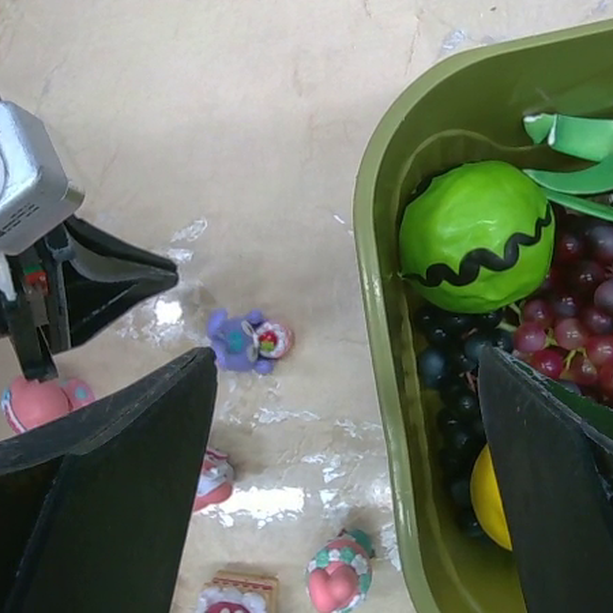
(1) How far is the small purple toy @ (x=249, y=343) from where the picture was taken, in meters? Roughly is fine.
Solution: roughly 0.36 m
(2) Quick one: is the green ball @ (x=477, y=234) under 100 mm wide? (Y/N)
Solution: Y
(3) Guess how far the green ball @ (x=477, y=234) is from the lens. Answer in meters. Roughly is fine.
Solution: roughly 0.25 m
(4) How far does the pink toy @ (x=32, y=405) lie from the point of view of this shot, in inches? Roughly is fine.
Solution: roughly 15 in
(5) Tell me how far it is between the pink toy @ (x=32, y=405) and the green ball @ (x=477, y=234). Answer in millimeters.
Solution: roughly 324 mm
